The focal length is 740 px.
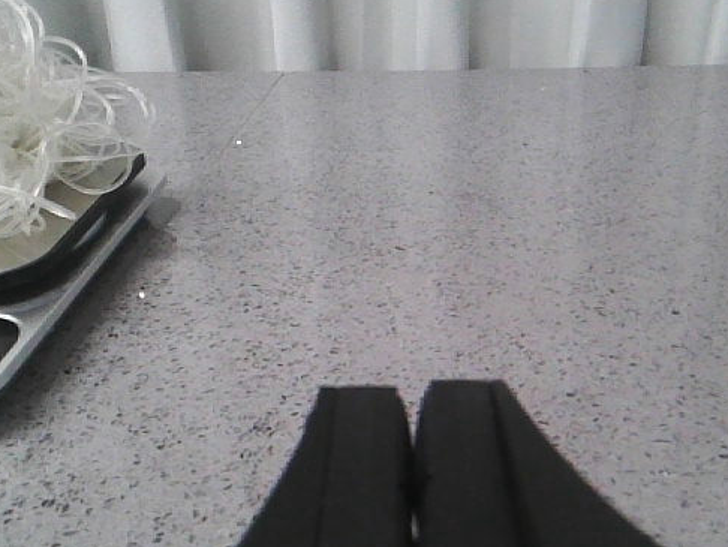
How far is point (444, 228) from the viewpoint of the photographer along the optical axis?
1.228ft

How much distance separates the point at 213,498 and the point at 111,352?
3.63 inches

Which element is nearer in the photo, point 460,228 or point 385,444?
point 385,444

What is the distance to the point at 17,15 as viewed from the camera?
0.336m

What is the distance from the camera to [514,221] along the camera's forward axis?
14.88 inches

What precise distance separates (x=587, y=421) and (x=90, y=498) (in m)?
0.155

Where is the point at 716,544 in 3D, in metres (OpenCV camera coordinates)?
(0.094, 0.072, 0.197)

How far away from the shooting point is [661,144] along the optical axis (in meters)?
0.469

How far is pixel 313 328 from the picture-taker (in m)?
0.297

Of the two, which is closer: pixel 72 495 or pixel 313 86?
pixel 72 495

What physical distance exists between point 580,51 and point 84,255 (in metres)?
0.508

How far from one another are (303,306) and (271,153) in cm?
19.7

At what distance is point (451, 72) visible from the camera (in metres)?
0.663

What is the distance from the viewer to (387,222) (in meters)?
0.382

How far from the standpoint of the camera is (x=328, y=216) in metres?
0.393

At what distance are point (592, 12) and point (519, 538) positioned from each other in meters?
0.650

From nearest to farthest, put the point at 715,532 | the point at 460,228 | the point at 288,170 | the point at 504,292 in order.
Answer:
1. the point at 715,532
2. the point at 504,292
3. the point at 460,228
4. the point at 288,170

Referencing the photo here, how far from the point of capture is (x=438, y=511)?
82mm

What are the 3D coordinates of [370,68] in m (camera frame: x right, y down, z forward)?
(0.006, -0.199, 0.708)

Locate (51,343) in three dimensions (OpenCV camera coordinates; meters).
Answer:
(-0.121, 0.027, 0.297)

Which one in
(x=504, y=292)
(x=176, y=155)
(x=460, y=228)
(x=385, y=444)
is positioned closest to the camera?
(x=385, y=444)

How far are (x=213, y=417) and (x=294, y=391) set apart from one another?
0.093ft

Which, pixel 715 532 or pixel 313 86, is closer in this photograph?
pixel 715 532
